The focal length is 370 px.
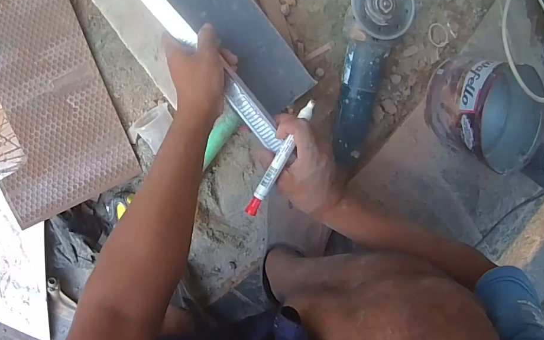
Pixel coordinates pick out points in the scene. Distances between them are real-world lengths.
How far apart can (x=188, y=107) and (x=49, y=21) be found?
1.152 ft

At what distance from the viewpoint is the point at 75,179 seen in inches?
21.60

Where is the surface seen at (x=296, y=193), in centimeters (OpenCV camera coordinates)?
(2.9, 2.7, 42.9)

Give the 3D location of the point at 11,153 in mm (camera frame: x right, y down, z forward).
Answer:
(-444, -20, 511)

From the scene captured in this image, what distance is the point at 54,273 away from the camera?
0.64 m

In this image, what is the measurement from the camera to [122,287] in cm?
30.0

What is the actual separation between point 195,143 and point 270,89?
0.17m

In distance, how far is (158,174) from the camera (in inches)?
13.95

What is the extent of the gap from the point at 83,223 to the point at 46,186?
10.1 centimetres

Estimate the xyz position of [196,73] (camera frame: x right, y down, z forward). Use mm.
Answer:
(-80, -105, 381)

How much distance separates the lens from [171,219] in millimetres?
350

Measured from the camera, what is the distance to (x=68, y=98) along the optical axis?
525mm

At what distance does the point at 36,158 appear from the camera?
1.684 ft

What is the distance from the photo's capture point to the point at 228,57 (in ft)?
1.41

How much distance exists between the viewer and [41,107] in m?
0.51

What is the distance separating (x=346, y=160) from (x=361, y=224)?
0.498 feet
